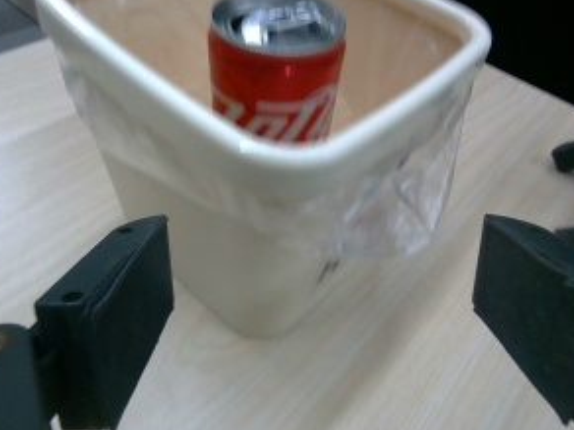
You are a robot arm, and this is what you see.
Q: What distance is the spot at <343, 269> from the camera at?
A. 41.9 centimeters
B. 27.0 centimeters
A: B. 27.0 centimeters
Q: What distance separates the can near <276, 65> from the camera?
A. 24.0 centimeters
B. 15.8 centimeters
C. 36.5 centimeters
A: B. 15.8 centimeters
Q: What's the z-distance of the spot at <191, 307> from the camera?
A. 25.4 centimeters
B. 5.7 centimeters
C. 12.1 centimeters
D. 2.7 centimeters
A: A. 25.4 centimeters
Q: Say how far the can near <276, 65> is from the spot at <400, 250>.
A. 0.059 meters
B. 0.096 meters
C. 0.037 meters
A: B. 0.096 meters
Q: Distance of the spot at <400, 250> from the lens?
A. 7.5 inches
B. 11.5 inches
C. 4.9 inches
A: A. 7.5 inches
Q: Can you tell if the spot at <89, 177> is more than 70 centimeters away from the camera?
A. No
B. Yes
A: A. No
